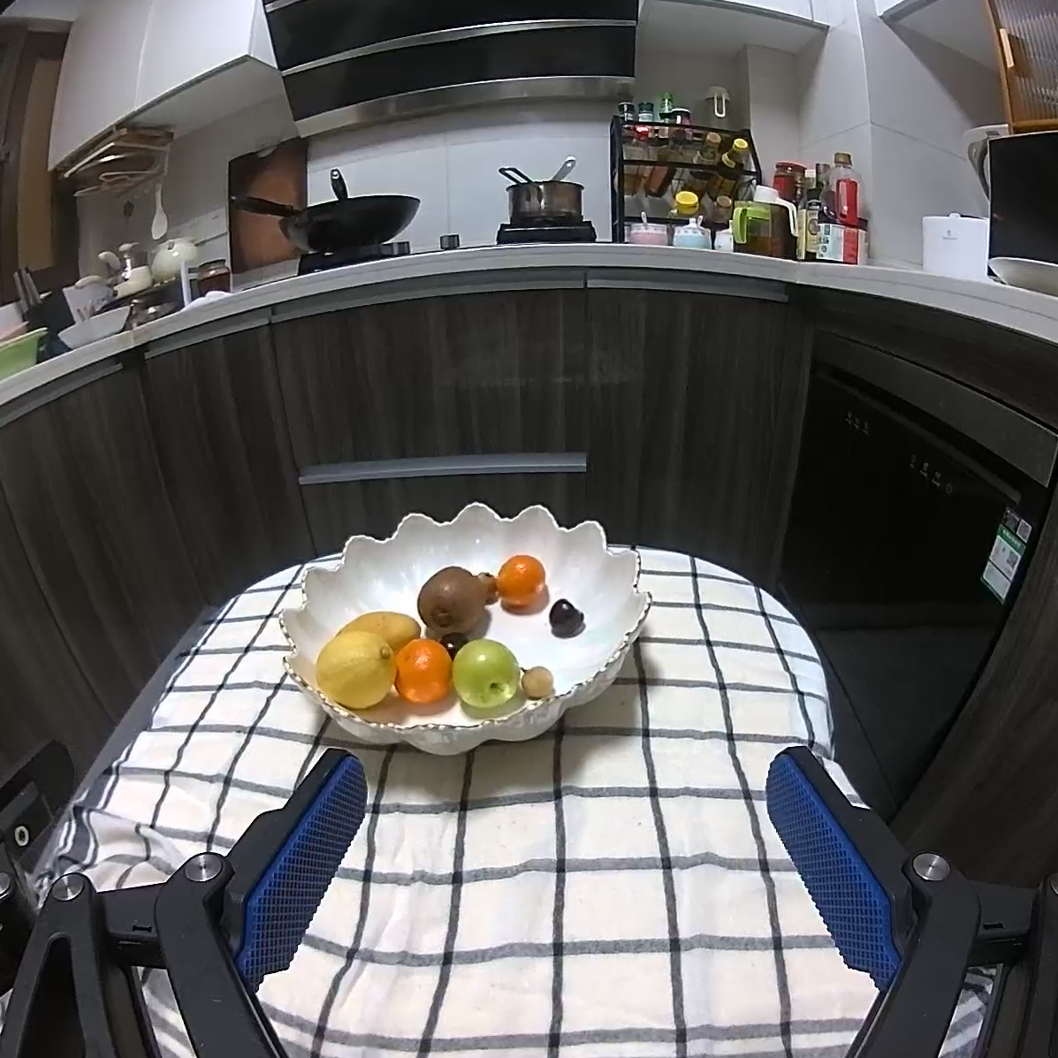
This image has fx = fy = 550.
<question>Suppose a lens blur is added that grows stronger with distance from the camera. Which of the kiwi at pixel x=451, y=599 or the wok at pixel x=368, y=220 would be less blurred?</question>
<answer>The kiwi.</answer>
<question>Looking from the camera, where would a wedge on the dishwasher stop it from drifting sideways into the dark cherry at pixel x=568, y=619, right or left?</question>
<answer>Left.</answer>
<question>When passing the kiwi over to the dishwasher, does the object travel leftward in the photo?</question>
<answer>No.</answer>
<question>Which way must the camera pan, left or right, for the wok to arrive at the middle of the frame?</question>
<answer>Left.</answer>
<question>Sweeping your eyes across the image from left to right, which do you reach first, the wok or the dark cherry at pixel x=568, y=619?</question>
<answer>The wok.</answer>
